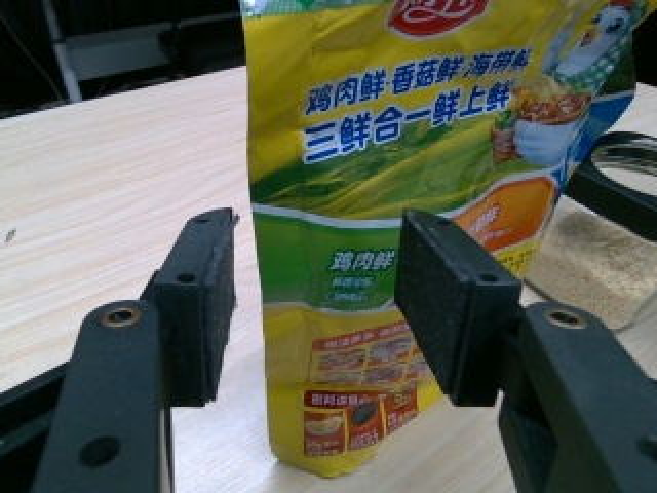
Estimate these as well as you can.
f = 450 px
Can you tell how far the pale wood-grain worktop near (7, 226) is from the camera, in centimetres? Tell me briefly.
The range from the camera to the pale wood-grain worktop near (7, 226) is 30.1cm.

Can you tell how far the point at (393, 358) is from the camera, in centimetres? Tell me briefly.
The range from the camera to the point at (393, 358) is 14.8cm.

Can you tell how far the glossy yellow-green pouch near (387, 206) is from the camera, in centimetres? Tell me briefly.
The range from the camera to the glossy yellow-green pouch near (387, 206) is 9.9cm.

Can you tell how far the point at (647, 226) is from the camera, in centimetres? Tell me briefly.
The range from the camera to the point at (647, 226) is 22.0cm.

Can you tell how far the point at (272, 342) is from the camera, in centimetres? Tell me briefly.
The range from the camera to the point at (272, 342) is 11.6cm.

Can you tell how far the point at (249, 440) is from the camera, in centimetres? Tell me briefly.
The range from the camera to the point at (249, 440) is 20.1cm.

